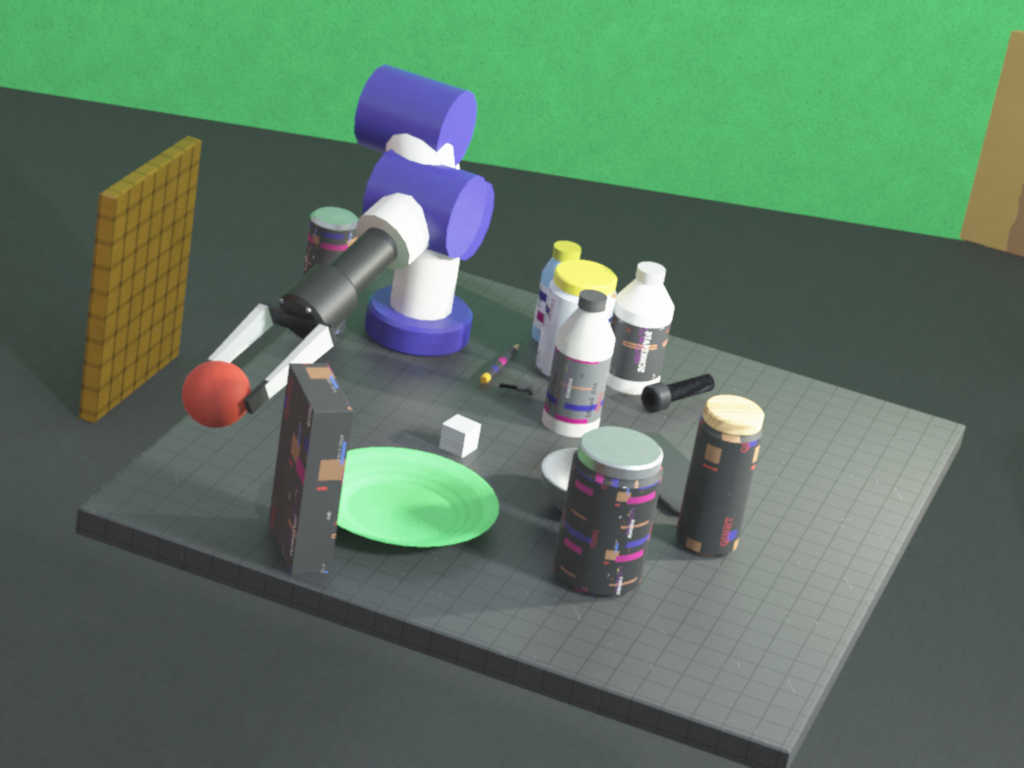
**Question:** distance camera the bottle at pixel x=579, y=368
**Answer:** 2.78 meters.

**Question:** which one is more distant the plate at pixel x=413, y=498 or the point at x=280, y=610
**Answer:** The point at x=280, y=610.

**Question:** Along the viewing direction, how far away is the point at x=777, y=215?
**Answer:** 5.83 meters.

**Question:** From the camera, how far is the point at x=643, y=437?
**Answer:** 2.53 meters.

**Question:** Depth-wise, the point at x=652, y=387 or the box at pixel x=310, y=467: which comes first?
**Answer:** The box at pixel x=310, y=467.

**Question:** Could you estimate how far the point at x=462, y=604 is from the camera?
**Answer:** 2.49 meters.

